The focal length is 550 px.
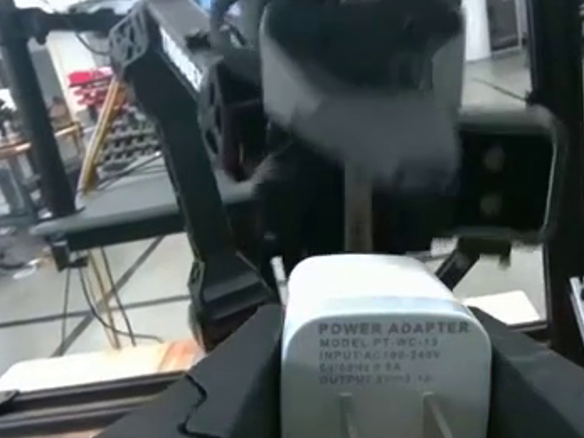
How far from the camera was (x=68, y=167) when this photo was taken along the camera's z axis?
1.087 meters

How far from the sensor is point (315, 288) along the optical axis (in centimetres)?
9.1

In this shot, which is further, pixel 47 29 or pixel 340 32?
pixel 47 29

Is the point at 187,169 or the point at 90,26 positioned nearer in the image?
the point at 187,169

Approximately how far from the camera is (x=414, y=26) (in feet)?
0.465

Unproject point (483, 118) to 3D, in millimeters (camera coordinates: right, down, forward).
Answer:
(68, -35, 190)

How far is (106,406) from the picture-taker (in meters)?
0.674

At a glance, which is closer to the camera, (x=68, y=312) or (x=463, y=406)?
(x=463, y=406)

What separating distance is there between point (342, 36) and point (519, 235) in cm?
10.3

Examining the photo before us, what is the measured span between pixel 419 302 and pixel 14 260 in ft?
14.991

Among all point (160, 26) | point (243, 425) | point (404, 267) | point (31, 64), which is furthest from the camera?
point (31, 64)

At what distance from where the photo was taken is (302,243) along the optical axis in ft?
0.592

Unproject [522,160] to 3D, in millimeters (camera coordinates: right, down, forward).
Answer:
(81, -20, 188)

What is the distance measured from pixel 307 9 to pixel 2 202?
487.3 centimetres

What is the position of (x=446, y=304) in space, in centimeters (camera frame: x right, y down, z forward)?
(2.4, 1.3, 8.3)

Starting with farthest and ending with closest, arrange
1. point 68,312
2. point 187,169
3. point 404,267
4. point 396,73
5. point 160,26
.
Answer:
point 68,312, point 187,169, point 160,26, point 396,73, point 404,267

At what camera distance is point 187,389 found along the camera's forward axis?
0.231 ft

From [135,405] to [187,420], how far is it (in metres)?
0.657

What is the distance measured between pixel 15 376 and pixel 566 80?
80.7 cm

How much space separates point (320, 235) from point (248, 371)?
10.4cm

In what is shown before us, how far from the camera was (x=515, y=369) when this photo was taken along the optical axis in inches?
3.03

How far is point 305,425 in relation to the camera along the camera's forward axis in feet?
0.272

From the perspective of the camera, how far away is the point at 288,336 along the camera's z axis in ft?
0.269
